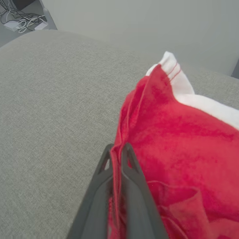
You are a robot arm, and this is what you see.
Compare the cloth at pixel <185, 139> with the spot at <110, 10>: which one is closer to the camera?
The cloth at pixel <185, 139>.
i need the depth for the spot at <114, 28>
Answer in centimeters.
Approx. 70.7 cm.
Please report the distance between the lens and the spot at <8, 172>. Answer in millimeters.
Approx. 184 mm.
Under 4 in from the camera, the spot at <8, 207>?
Nope.
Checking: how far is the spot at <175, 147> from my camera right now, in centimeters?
Approx. 14.7 cm.
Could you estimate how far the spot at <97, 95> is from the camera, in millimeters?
Approx. 238 mm.
